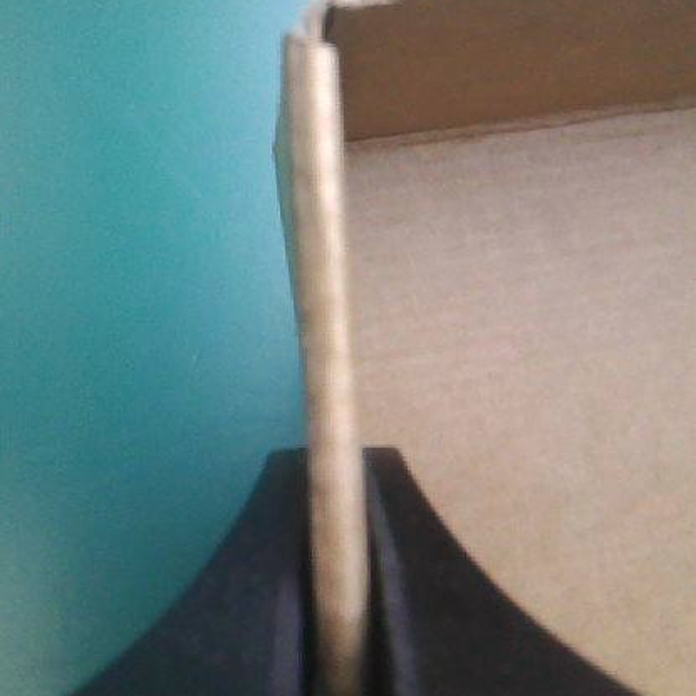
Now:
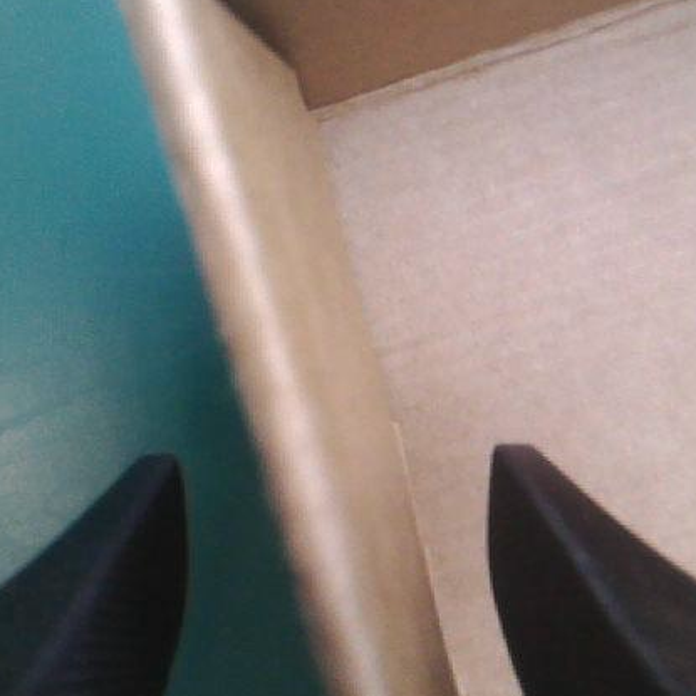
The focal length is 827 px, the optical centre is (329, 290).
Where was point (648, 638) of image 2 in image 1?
on the gripper
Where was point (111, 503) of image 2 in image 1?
on the gripper
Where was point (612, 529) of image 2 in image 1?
on the gripper
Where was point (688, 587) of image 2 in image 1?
on the gripper
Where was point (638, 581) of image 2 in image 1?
on the gripper
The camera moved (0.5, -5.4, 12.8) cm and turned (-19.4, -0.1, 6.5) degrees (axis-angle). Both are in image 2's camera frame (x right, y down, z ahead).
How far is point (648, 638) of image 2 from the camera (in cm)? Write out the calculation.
In image 1: it moves with the camera, so can't triangulate
Depth ≈ 7.1 cm
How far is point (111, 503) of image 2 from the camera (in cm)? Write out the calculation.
In image 1: it moves with the camera, so can't triangulate
Depth ≈ 9.9 cm
